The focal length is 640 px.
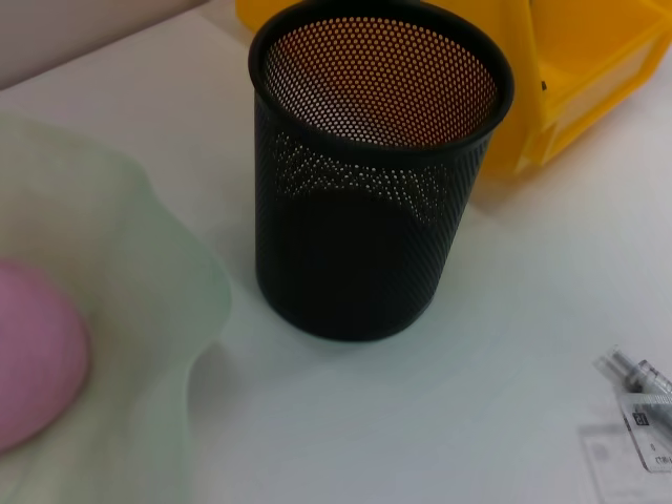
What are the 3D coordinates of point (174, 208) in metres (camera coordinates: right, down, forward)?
(-0.072, -0.022, 0.297)

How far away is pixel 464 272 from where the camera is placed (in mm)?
287

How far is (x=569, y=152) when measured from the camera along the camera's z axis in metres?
0.346

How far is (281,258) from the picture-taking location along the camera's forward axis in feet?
0.772

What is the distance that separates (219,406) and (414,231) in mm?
97

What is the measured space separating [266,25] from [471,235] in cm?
14.5

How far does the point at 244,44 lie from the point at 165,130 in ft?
0.291

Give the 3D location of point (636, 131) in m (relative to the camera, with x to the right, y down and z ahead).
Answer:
(0.172, -0.069, 0.362)

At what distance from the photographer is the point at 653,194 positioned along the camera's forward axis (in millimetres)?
330

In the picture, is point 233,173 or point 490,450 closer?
point 490,450

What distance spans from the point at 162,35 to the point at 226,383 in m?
0.237

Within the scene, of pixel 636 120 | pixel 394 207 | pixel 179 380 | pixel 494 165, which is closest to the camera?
pixel 394 207

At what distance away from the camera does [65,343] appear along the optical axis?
8.24 inches

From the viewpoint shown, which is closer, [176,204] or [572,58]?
[176,204]

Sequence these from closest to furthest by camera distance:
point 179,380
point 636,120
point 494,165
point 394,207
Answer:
point 394,207
point 179,380
point 494,165
point 636,120

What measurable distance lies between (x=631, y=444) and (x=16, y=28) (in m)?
0.343

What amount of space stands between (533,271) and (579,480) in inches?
3.75

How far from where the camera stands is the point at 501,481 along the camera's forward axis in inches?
8.98

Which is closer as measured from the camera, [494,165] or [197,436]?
[197,436]

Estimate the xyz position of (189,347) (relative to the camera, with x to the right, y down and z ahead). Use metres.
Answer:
(-0.051, 0.034, 0.234)

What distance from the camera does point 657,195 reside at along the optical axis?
0.330 meters

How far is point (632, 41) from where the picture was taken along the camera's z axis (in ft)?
0.985

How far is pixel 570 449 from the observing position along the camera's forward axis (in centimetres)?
23.8
